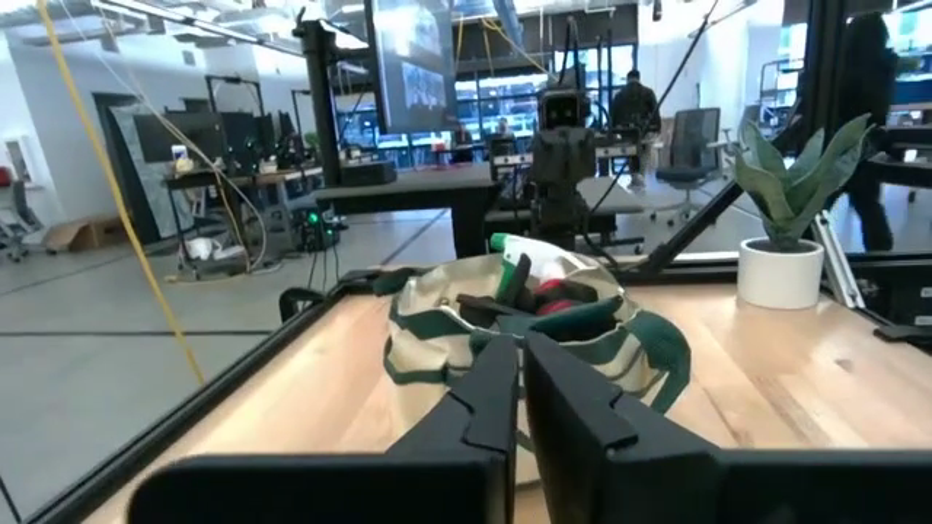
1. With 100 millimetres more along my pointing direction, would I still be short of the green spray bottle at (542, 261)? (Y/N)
Y
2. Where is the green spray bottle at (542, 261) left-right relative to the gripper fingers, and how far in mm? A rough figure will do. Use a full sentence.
With respect to the gripper tips, the lateral displacement of the green spray bottle at (542, 261) is 45 millimetres to the right.
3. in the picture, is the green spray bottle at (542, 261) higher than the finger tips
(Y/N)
Y.
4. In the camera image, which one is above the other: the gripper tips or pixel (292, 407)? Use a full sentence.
The gripper tips appear above pixel (292, 407) in the camera image.
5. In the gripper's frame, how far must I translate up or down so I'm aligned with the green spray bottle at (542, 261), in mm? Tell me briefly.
Shift 65 millimetres down.
